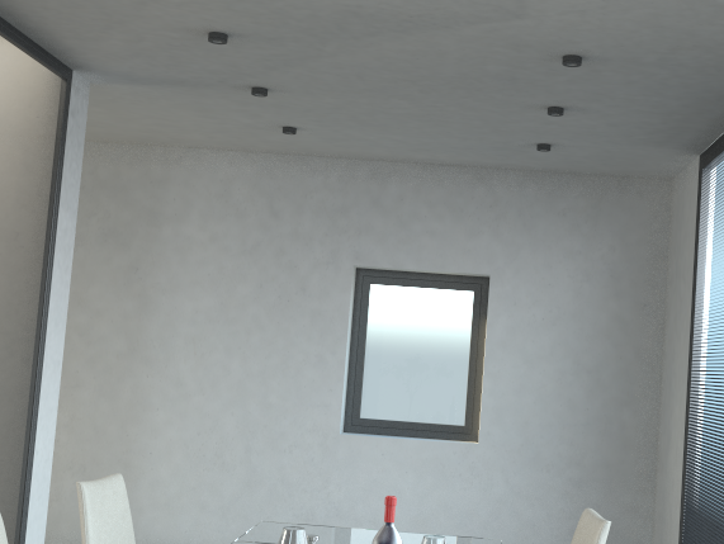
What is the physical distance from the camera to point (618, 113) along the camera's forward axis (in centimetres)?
552

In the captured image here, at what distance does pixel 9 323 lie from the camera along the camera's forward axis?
5.12 metres

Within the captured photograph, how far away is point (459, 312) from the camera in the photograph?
7514 millimetres

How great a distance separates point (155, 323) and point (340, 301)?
122 cm

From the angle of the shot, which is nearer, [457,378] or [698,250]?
[698,250]

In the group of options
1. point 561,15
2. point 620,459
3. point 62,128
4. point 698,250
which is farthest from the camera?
point 620,459

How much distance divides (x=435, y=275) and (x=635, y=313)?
1.35m

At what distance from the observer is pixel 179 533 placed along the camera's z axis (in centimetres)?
736

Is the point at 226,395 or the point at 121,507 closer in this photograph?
the point at 121,507

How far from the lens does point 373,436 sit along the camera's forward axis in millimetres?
7285

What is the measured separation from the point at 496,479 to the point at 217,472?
1805mm

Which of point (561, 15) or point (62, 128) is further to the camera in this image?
point (62, 128)

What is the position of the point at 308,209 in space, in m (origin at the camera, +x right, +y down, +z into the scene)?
(-0.35, -0.41, 7.45)

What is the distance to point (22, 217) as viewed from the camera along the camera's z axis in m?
5.17

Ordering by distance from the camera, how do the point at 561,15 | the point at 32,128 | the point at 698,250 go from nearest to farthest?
1. the point at 561,15
2. the point at 32,128
3. the point at 698,250

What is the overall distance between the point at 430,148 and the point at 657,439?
236cm

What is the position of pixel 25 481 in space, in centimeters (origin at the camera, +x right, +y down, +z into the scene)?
(-158, 99, 543)

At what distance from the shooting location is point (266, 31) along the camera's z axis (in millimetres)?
4643

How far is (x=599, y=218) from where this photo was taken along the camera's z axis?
7.26 metres

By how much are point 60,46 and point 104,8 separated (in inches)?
29.3

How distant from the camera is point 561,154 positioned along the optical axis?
6.67 meters

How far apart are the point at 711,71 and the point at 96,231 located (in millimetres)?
4399

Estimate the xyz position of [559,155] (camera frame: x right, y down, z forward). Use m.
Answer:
(1.19, -0.70, 6.71)
